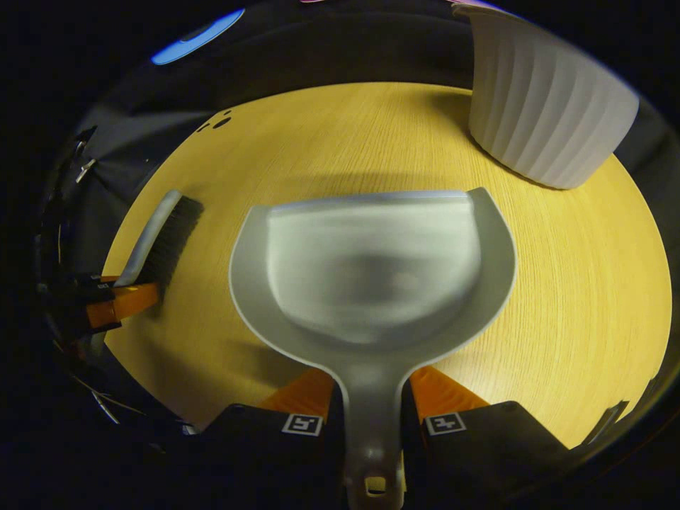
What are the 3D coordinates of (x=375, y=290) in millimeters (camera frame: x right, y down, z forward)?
(26, 29, 164)

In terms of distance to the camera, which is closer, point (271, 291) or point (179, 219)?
point (271, 291)

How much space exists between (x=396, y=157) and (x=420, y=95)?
238 mm

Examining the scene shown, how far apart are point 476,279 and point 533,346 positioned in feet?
0.33

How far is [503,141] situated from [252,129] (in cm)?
42.2

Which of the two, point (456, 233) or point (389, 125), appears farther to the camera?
point (389, 125)

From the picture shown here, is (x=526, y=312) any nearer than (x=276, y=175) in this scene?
Yes

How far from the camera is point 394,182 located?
0.740 ft

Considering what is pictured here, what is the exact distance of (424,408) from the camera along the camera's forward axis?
73mm

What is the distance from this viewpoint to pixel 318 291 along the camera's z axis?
173mm

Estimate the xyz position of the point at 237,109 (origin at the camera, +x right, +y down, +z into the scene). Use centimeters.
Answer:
(-29.6, -44.2, 44.1)

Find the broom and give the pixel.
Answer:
(160, 236)

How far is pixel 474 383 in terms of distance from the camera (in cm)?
13.0

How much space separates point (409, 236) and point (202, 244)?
250mm

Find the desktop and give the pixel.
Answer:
(574, 283)

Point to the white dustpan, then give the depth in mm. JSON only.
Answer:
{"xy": [372, 268], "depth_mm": 170}

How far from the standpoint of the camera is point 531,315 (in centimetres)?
13.8

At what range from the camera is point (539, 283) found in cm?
14.7

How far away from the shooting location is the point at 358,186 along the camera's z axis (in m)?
0.23

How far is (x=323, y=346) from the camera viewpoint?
0.14 meters

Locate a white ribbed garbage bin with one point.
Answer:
(542,107)
